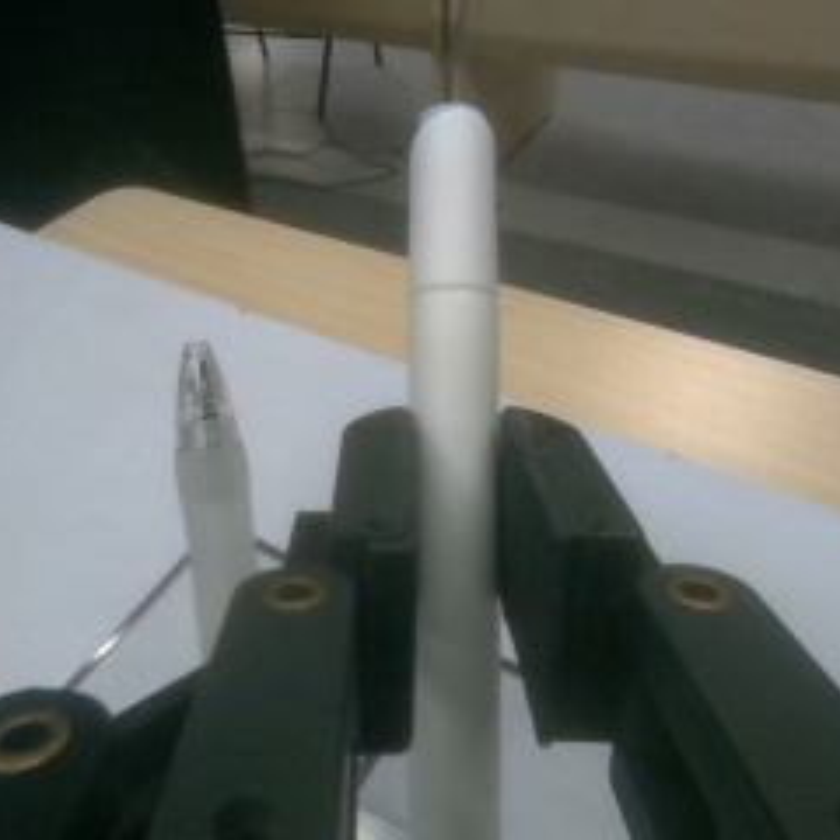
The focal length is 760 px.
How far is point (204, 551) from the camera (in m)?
0.120
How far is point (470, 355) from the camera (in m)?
0.089
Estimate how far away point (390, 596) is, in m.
0.072
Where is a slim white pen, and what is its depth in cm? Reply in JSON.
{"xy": [211, 446], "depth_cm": 11.5}
